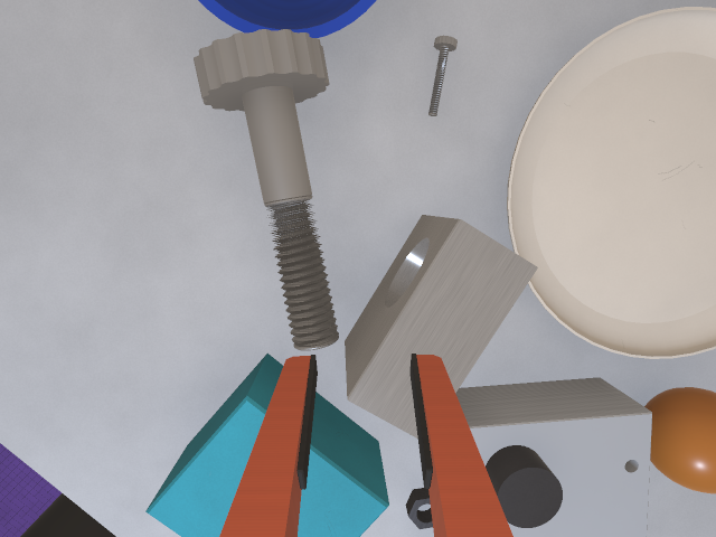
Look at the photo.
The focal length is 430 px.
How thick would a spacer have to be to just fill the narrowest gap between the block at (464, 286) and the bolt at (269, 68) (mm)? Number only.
7
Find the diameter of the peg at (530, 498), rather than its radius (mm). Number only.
26
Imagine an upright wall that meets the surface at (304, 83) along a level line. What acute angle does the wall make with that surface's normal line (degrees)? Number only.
90
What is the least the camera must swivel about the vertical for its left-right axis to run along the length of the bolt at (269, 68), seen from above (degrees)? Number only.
80
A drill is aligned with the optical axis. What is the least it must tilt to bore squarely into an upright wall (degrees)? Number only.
81
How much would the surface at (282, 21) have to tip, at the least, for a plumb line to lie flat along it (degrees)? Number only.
41
